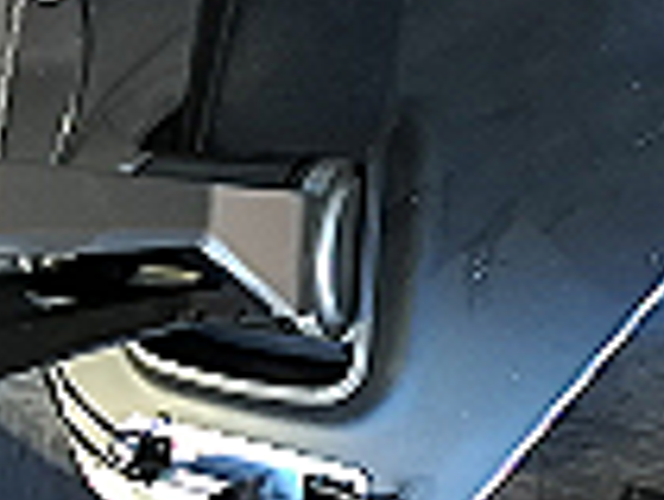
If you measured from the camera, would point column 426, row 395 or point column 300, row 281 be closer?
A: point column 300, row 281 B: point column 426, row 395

A: point column 300, row 281

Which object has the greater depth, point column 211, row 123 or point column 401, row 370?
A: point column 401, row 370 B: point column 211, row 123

B: point column 211, row 123

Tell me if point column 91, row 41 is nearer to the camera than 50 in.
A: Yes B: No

A: Yes

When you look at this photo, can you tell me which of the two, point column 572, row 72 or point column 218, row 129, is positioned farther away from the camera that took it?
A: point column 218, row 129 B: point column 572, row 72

A: point column 218, row 129

